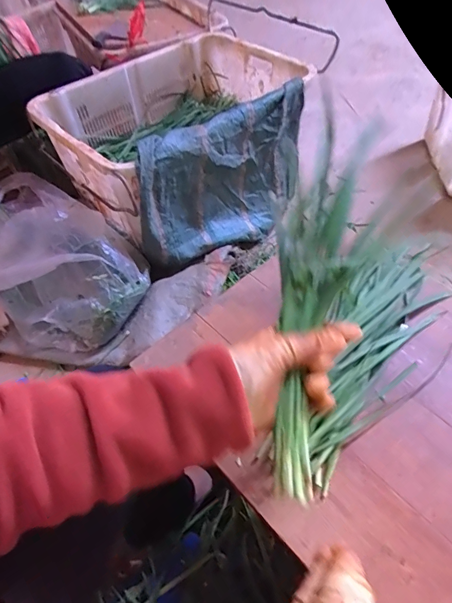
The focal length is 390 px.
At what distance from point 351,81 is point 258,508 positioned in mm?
1806

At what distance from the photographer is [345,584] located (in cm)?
26.9

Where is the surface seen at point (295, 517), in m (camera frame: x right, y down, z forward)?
(0.073, 0.226, 0.410)

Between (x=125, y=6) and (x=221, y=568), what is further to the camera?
(x=125, y=6)

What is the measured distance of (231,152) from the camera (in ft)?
3.121

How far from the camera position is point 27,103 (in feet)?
3.264

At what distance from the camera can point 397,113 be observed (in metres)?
1.670

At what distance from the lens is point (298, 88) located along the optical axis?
99.1cm

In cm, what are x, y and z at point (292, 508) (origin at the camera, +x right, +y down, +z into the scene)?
(7.0, 21.9, 41.3)

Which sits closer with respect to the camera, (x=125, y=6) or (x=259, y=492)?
(x=259, y=492)

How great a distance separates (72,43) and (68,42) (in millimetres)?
19

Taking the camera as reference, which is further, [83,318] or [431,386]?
[83,318]

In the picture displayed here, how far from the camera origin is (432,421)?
1.513ft

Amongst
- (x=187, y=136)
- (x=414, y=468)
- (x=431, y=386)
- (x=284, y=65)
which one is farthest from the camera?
(x=284, y=65)

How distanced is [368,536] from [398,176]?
1319 mm

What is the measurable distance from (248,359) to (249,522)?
0.489 meters

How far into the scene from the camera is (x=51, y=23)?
1.385 m

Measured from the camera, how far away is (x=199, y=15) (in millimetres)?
1379

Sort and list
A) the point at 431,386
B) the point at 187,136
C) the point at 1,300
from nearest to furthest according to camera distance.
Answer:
the point at 431,386 → the point at 187,136 → the point at 1,300

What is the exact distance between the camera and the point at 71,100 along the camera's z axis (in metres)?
1.049

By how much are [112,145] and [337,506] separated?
114.4 centimetres

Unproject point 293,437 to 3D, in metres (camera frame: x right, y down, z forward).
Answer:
(0.052, 0.105, 0.302)

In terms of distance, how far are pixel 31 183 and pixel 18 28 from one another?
42.0 centimetres
